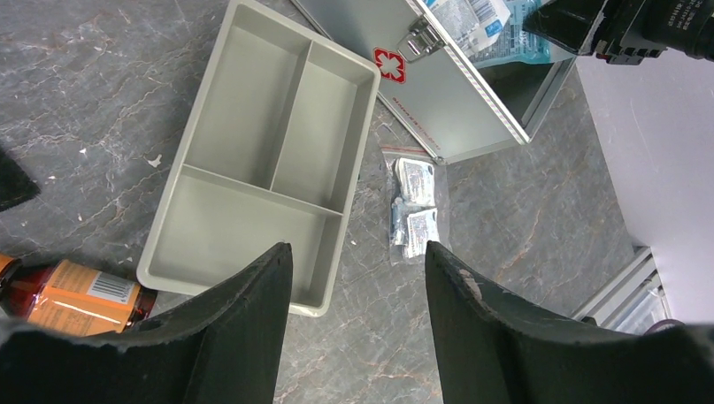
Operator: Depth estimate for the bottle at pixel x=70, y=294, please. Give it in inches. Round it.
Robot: Approximately 9 inches.
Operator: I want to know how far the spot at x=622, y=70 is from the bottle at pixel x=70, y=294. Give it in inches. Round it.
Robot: Approximately 28 inches.
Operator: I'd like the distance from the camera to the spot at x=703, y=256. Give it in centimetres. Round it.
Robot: It's roughly 57 centimetres from the lens.
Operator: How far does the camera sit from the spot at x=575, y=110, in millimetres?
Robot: Depth: 570 millimetres.
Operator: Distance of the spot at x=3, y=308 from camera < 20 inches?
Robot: yep
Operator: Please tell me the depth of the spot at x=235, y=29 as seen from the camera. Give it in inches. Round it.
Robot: Depth: 13 inches.
